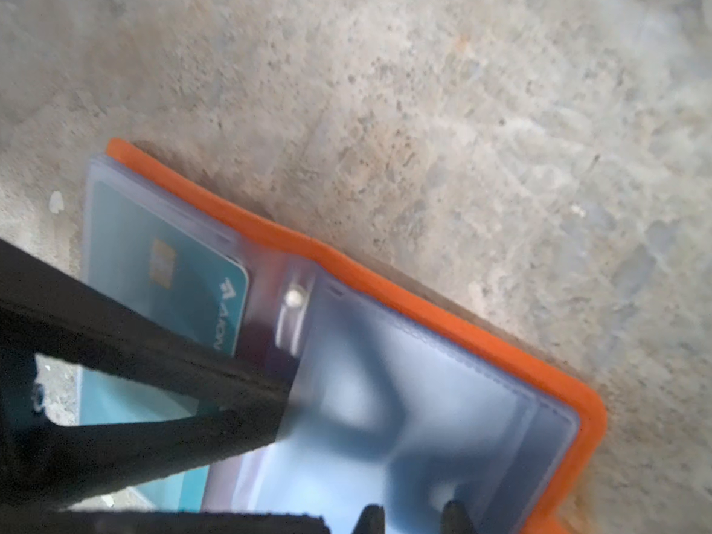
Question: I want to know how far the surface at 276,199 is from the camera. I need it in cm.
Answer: 10.8 centimeters.

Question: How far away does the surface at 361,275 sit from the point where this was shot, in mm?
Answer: 95 millimeters.

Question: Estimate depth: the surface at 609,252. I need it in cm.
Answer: 7.1 centimeters.

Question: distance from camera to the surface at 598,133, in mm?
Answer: 70 millimeters.

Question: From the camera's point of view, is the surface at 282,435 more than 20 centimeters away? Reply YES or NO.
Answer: NO.

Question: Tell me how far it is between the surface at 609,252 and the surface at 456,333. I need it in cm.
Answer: 3.4 centimeters.

